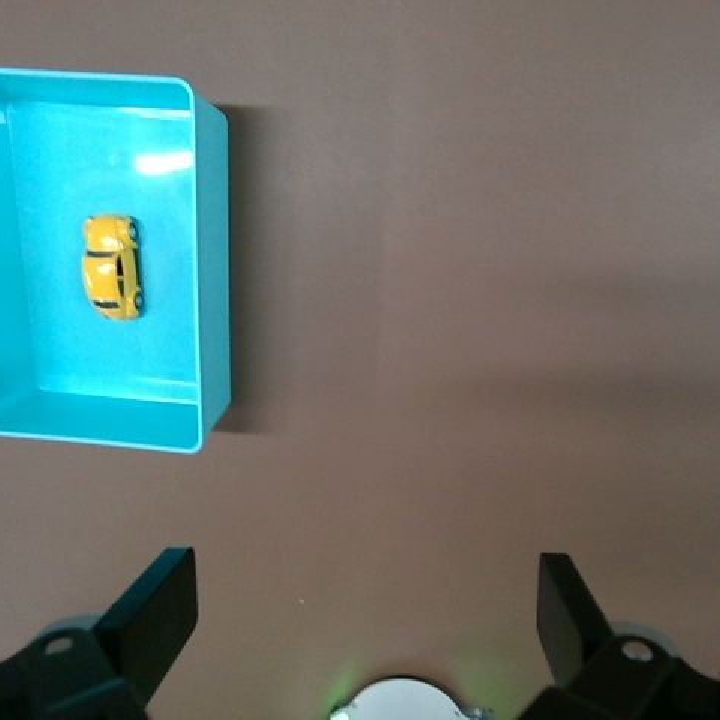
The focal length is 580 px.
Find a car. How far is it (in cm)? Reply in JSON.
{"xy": [113, 269], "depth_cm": 56.5}
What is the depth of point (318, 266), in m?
0.585
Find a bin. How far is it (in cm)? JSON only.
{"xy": [216, 270], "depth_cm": 55.2}
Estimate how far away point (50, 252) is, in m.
0.601
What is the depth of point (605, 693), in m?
0.092
